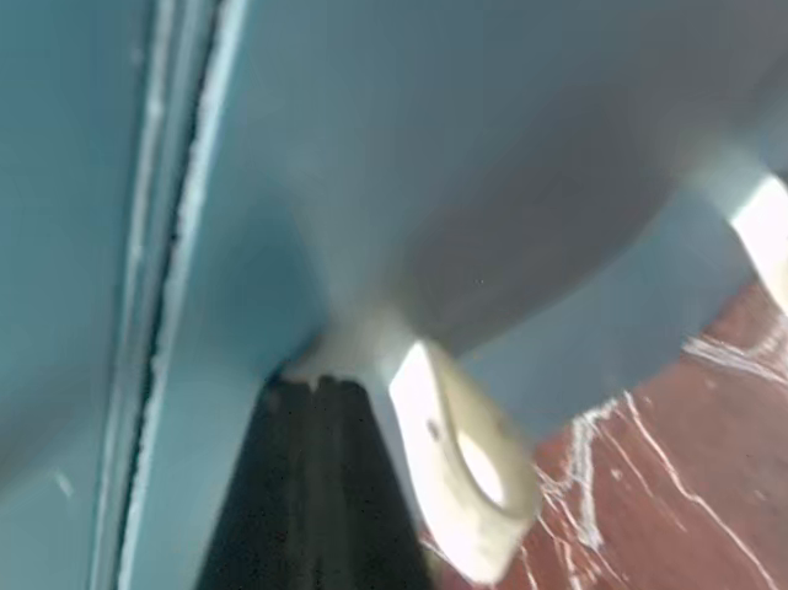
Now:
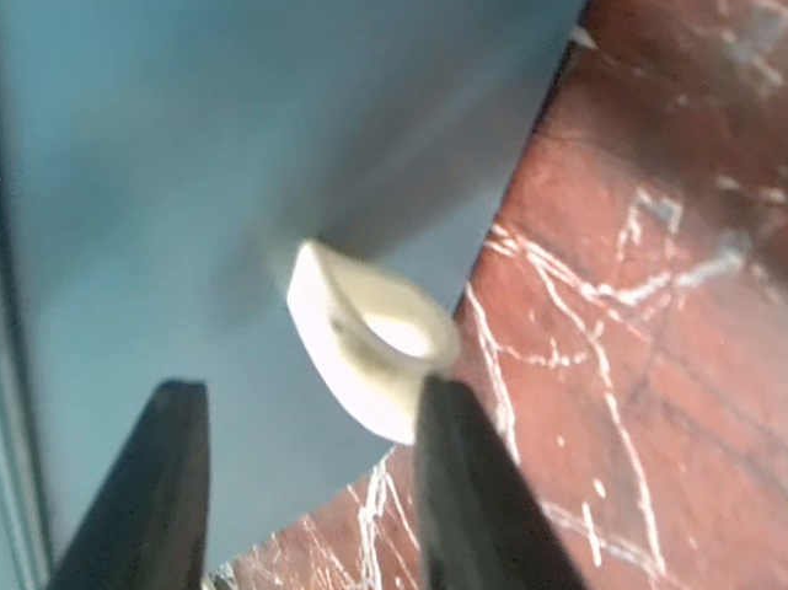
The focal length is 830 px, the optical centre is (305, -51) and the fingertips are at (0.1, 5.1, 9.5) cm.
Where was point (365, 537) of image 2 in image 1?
[579, 440]
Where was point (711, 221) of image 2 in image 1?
out of view
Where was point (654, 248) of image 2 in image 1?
out of view
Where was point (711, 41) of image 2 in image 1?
out of view
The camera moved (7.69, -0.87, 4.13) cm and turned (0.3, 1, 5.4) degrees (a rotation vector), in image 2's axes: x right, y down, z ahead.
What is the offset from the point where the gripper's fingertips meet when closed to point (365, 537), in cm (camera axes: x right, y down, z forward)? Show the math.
In image 1: (579, 440)
Lens distortion: small
Corrected for the turn = (579, 440) rotated by (-0.3, -1, -5.4) degrees = (609, 416)
Disparity in x = 609 - 365 = 244 px
Pixels from centre = 609 - 305 = 304 px
Depth = (focal length * move right - pixels from centre * move ahead) / disparity = (830 * 7.69 - 304 * 4.13) / 244 = (6382.7 - 1255.52) / 244 = 5127.18 / 244 = 21.0 cm
Right of the camera ≈ 1.5 cm
Down from the camera ≈ 13.9 cm
From the fingertips = (right, down, depth) - fingertips = (1.5, 13.9, 21.0) - (0.1, 5.1, 9.5) = (1.4, 8.8, 11.5) cm
Between the fingers? no
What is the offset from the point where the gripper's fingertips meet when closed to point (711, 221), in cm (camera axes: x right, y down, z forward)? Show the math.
In image 1: out of view, so can't triangulate
Estimated depth ≈ 9.9 cm
Right of the camera ≈ 4.9 cm
Down from the camera ≈ 3.0 cm
From the fingertips = (right, down, depth) - fingertips = (4.9, 3.0, 9.9) - (0.1, 5.1, 9.5) = (4.8, -2.1, 0.4) cm
Between the fingers? maybe
